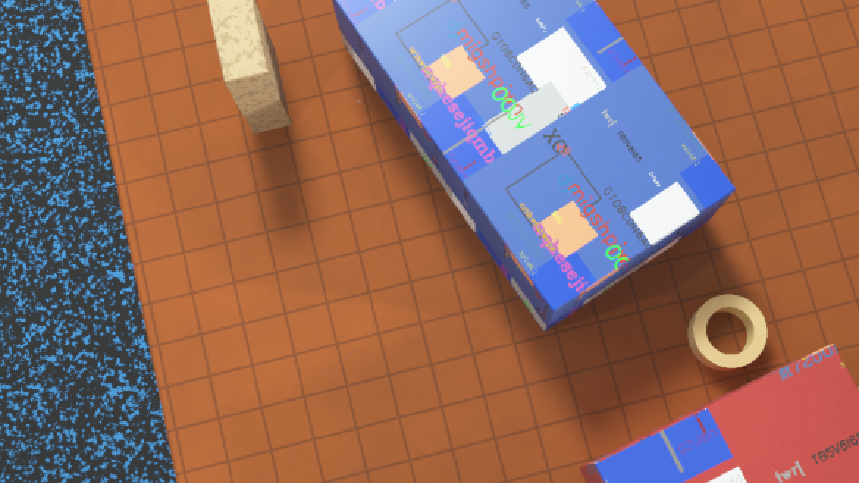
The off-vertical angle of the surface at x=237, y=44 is 90 deg.
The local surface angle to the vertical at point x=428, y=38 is 90 deg.
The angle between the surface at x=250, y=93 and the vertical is 0 deg.
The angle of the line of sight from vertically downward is 13 deg.
